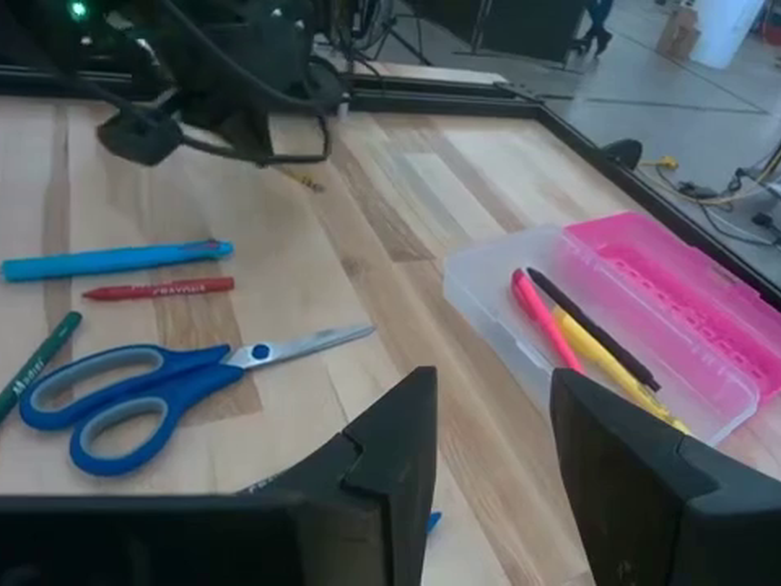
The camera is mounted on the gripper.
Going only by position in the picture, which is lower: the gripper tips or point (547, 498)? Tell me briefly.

Point (547, 498) is lower in the picture.

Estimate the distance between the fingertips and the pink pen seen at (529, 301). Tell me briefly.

315 millimetres.

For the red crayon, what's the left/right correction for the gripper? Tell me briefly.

That's 176 millimetres left.

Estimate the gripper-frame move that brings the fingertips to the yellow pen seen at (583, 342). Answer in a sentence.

Move the gripper 91 millimetres right, 115 millimetres down and 263 millimetres forward.

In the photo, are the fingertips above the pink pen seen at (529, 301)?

No.

